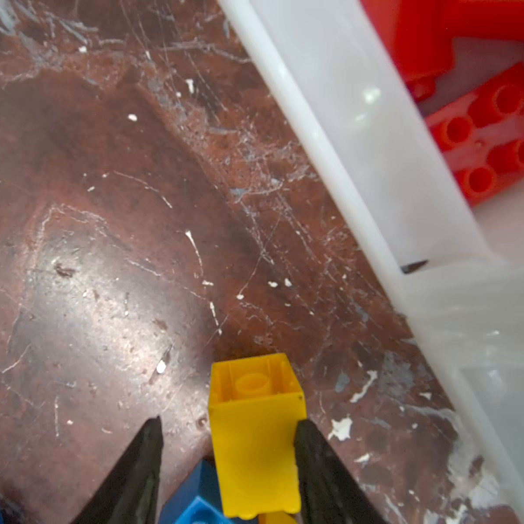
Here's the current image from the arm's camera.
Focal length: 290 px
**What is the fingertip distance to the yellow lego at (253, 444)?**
Something like 1.0 centimeters.

